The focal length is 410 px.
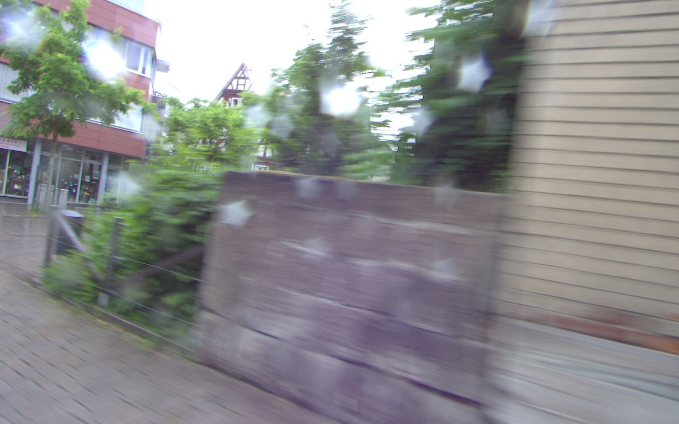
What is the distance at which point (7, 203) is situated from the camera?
63.2ft

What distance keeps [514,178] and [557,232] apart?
2.18 metres

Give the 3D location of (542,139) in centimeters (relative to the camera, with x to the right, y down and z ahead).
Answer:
(114, -39, 236)

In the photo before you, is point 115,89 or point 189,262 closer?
point 189,262

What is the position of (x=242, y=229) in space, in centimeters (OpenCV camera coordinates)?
(-82, 15, 346)

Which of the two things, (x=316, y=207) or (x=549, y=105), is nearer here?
(x=549, y=105)

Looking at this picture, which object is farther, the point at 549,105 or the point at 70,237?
the point at 70,237

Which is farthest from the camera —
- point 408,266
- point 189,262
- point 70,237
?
point 70,237

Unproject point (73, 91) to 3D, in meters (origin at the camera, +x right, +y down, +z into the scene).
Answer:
(-8.97, -3.89, 13.79)

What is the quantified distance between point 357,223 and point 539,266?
3.83 feet

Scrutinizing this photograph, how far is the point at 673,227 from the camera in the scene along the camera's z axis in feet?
6.85

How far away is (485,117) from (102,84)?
48.8 feet

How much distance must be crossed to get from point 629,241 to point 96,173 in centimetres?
2452

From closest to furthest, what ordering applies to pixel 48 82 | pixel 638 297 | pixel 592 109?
pixel 638 297, pixel 592 109, pixel 48 82

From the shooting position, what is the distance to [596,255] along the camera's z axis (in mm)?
2200

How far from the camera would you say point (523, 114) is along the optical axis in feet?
9.33

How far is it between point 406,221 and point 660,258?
133cm

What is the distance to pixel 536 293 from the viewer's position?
231 centimetres

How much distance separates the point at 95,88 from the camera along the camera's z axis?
582 inches

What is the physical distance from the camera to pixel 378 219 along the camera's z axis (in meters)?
2.81

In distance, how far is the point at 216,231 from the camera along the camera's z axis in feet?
12.0

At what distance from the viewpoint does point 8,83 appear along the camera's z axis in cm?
1840

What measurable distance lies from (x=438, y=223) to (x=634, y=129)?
43.9 inches
